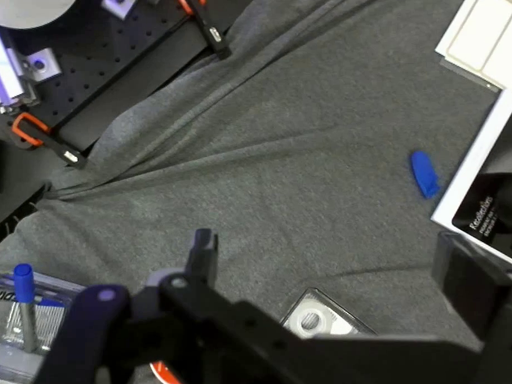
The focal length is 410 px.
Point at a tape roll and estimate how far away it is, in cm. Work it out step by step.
Location: (311, 317)
Opposite edges: (293, 311), (330, 330)
Size in the image = sqrt((330 - 293)^2 + (330 - 311)^2) = 42 px
Real size ≈ 5.5 cm
Depth = focal length * real size / size in the image = 410 * 5.5 / 42 = 53.7 cm
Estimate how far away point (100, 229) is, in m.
0.53
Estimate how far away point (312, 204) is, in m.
0.53
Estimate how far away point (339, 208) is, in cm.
53.1
